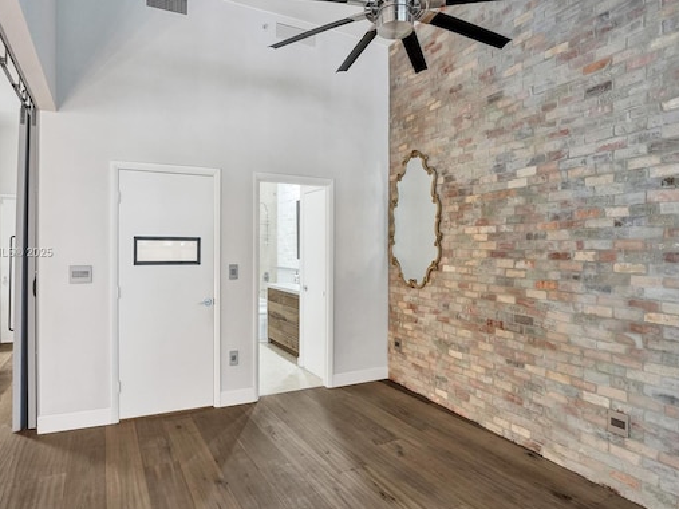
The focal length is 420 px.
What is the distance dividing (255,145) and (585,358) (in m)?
3.18

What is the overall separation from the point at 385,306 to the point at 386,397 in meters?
1.02

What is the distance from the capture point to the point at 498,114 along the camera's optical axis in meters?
3.45

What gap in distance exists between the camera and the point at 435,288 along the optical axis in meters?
4.09

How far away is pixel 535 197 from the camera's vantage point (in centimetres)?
316

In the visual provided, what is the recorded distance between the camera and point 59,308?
320cm

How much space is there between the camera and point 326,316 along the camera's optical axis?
445 centimetres

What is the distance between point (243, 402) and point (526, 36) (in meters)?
3.87

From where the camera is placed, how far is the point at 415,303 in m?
4.36

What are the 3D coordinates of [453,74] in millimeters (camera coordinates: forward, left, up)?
(3855, -1019, 1631)

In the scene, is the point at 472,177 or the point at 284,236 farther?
the point at 284,236

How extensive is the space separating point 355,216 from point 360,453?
2.41m

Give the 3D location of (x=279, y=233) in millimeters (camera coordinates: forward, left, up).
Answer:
(7093, 1048, 357)

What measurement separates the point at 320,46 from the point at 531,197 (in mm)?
2642

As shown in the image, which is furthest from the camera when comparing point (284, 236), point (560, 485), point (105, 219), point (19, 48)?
point (284, 236)

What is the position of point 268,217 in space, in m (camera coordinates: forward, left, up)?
(7.40, 1.29, 0.66)

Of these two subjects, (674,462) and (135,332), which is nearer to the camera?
(674,462)

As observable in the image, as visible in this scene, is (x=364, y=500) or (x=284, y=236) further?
(x=284, y=236)

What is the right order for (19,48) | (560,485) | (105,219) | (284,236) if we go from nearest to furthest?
(19,48) < (560,485) < (105,219) < (284,236)

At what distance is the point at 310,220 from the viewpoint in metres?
4.81

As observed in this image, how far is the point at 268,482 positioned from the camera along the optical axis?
2.62 meters

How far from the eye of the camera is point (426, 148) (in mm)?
4212

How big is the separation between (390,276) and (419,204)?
925 mm
